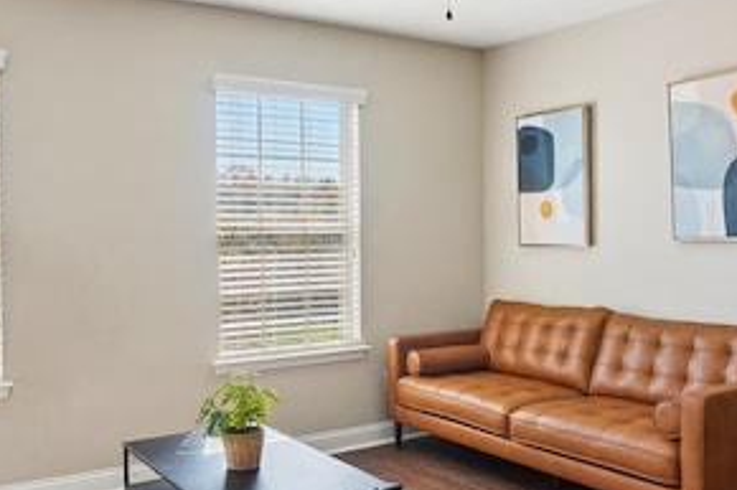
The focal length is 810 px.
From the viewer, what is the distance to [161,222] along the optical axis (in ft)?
14.2

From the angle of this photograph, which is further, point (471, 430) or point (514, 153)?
point (514, 153)

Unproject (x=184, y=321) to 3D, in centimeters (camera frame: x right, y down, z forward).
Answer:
(-100, 41, 440)

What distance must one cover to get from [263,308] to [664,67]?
8.63 feet

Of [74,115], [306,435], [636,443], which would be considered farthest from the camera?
[306,435]

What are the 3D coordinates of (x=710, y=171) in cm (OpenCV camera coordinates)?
(176, -38, 412)

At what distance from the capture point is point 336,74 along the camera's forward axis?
4946 mm

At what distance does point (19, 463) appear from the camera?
12.9ft

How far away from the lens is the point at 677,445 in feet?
10.9

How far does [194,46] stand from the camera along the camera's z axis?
4.43m

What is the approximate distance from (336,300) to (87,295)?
5.04 ft

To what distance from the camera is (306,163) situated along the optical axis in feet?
15.9

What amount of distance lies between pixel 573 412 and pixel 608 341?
71 centimetres

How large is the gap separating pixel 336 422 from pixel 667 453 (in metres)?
2.21

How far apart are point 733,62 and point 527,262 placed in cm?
182

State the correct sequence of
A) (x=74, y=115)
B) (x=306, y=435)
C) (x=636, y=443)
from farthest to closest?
(x=306, y=435)
(x=74, y=115)
(x=636, y=443)

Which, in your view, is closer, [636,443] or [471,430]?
[636,443]

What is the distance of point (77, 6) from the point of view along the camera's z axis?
13.4ft

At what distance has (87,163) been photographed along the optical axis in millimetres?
4105

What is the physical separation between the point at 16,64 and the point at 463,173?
2.89 meters

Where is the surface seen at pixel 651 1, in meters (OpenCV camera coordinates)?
(1.56, -1.34, 4.40)

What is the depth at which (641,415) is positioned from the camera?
12.5ft

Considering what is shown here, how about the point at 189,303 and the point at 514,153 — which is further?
the point at 514,153
